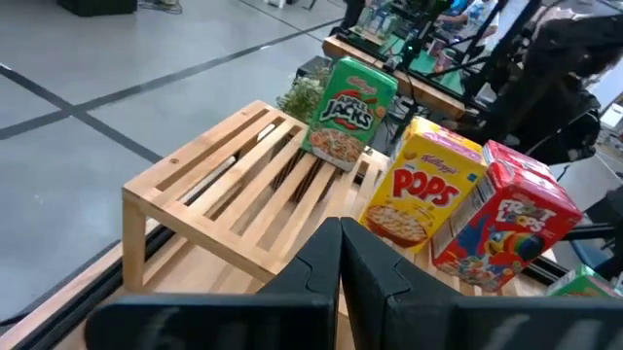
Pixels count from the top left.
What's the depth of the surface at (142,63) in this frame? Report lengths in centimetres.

Estimated at 238.7 centimetres.

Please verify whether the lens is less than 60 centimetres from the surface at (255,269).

Yes

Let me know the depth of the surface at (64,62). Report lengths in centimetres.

The depth is 205.8 centimetres.

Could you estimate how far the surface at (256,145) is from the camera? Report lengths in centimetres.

The camera is 40.1 centimetres from the surface at (256,145).

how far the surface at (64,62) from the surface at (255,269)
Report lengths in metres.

It's about 2.544 metres.

